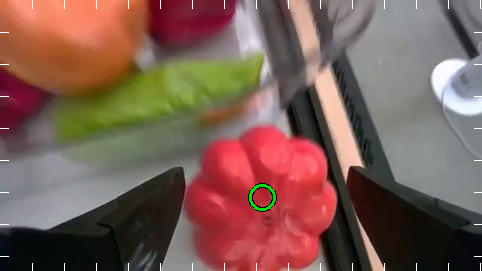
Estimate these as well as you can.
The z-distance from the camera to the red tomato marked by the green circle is 10 cm.
